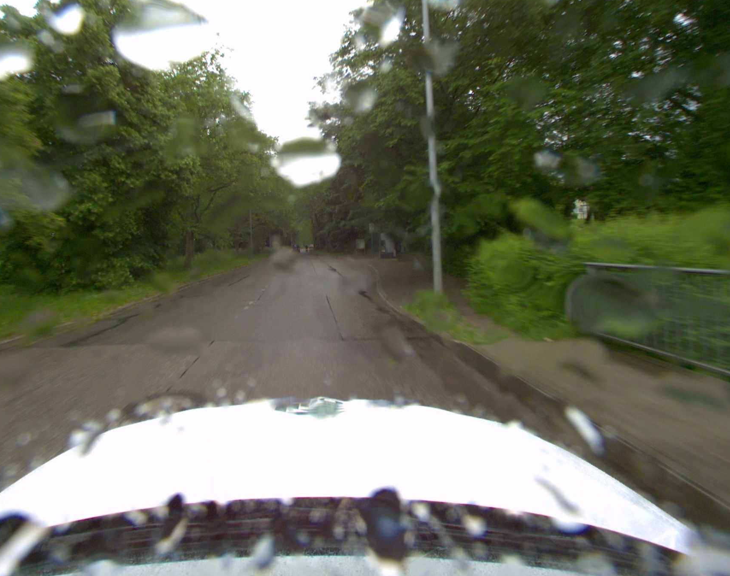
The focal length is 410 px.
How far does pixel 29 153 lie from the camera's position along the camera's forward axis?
7884 millimetres

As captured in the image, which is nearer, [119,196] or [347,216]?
[119,196]

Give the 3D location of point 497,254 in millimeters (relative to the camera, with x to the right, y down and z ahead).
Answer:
(2410, -661, 8248)

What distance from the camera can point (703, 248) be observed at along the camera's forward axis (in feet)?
18.5

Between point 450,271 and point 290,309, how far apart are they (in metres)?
8.76

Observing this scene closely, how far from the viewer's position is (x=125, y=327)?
823 centimetres

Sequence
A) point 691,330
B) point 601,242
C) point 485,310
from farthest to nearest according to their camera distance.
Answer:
point 485,310 > point 601,242 > point 691,330

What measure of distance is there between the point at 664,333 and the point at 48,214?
10.8m

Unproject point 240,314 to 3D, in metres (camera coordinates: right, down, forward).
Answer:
(-2.93, 0.61, 9.32)

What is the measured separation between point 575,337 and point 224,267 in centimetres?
2481

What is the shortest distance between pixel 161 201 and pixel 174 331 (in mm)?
10950

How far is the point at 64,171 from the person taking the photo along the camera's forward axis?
1334cm

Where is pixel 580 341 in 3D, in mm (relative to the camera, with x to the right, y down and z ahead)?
(2764, 657, 6093)

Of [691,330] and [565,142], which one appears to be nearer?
[691,330]

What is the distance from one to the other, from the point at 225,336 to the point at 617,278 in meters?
5.86

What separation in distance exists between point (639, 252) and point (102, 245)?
15.8 meters

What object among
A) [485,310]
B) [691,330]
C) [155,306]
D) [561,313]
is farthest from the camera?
[155,306]

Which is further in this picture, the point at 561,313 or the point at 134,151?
the point at 134,151

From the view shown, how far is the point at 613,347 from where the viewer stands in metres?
5.85

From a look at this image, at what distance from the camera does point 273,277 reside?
20.1 meters

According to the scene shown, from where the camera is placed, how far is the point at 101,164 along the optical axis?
46.5ft

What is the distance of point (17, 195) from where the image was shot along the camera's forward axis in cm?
729

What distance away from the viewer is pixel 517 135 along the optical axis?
34.1 feet
